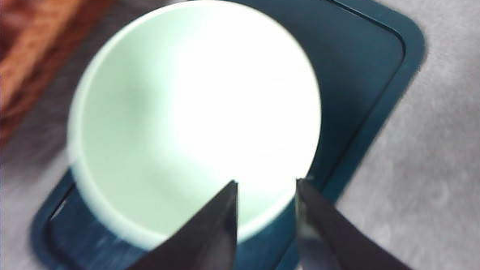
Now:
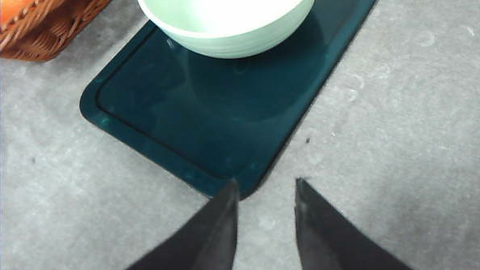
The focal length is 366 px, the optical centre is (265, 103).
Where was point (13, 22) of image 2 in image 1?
out of view
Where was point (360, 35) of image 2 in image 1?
[360, 175]
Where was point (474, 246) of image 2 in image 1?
out of view
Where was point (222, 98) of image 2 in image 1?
hidden
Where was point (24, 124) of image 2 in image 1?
out of view
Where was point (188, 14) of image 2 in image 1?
[148, 140]
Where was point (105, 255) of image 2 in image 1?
out of view
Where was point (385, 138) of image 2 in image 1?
out of view
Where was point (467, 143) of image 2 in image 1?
out of view
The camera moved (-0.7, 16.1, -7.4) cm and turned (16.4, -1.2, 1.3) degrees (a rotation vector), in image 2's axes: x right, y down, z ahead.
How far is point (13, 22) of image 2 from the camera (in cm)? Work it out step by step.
Match in image 1: out of view, so can't triangulate
Estimated depth ≈ 25.5 cm
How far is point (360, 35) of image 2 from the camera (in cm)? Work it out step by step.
Match in image 1: (360, 175)
Lens distortion: small
Without the rotation = (360, 175) rotated by (-16.4, 1.2, -1.3) degrees = (382, 292)
Parallax in y = 292 - 35 = 257 px
Pixels from centre = 292 - 103 = 189 px
Depth = (focal length · move down - pixels from centre · move ahead) / parallax = (366 · 16.1 - 189 · (-7.4)) / 257 = (5892.6 - (-1398.6)) / 257 = 7291.2 / 257 = 28.4 cm
